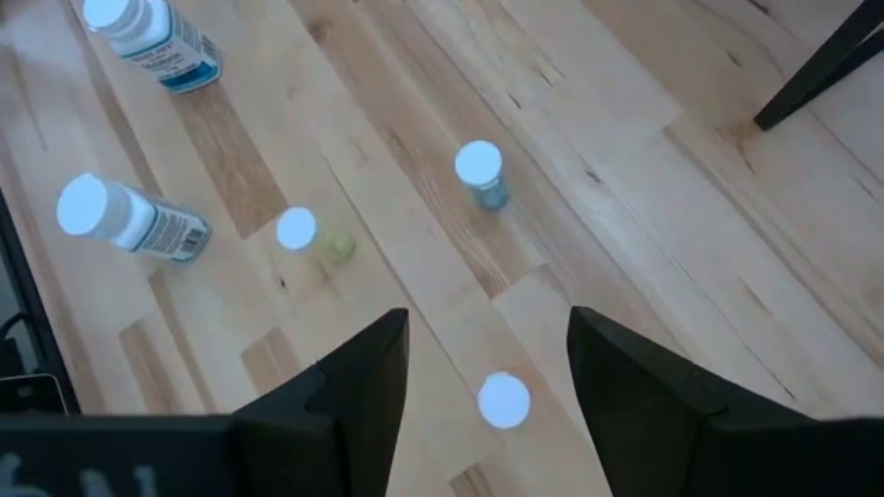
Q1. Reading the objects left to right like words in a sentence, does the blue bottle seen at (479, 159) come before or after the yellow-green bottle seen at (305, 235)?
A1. After

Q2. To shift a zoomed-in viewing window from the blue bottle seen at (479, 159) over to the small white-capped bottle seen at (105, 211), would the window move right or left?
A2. Left

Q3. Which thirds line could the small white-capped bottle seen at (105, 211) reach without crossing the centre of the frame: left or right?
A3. Left

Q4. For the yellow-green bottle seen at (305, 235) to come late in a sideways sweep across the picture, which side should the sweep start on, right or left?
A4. Right

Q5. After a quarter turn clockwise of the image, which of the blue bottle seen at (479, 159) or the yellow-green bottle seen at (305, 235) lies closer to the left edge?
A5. The yellow-green bottle

